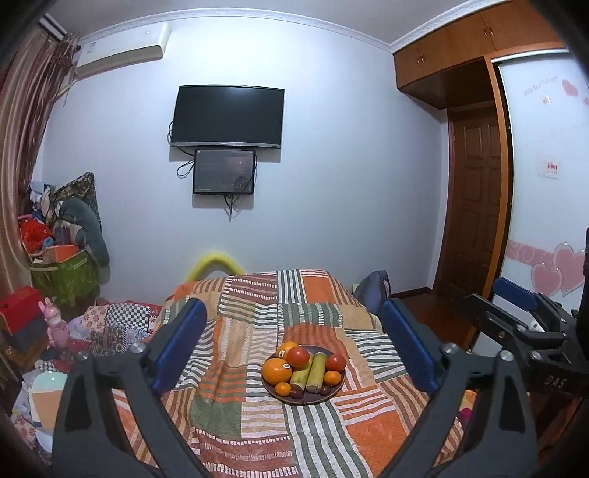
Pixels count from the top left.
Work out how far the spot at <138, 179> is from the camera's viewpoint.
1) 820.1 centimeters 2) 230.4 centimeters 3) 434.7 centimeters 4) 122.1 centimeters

4)

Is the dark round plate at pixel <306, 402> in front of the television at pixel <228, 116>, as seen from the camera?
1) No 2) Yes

2)

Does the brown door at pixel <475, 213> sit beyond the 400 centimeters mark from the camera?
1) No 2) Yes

1)

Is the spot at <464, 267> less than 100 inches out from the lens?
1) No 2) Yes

2)

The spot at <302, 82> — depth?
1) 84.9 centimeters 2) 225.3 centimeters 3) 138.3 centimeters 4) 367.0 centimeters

3)

